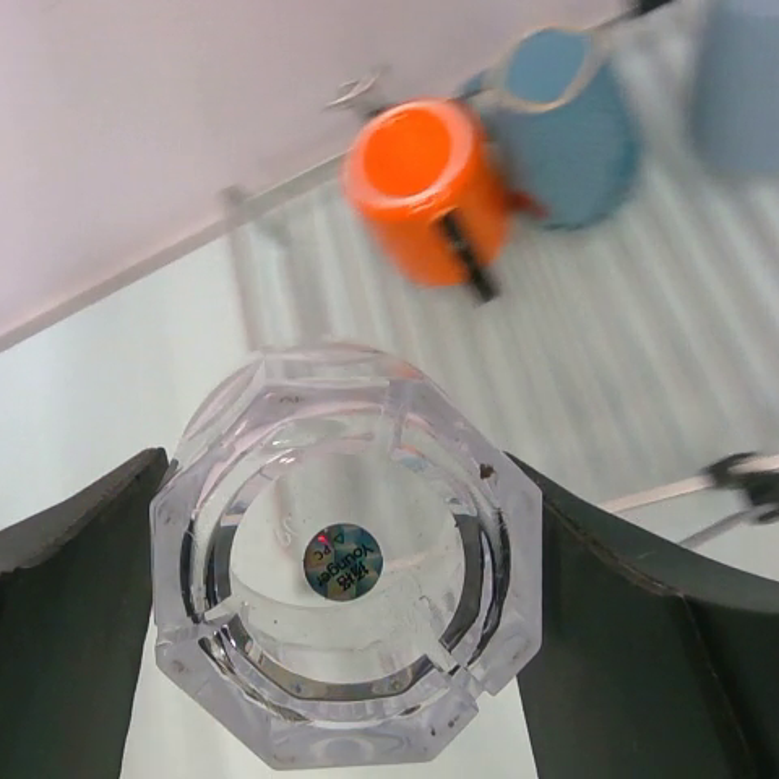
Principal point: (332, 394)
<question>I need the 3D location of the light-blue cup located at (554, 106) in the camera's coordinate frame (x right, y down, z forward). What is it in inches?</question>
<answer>(4.3, -5.6, 12.2)</answer>
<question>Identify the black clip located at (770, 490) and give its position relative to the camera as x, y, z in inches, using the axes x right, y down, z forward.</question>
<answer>(8.0, 1.8, 11.4)</answer>
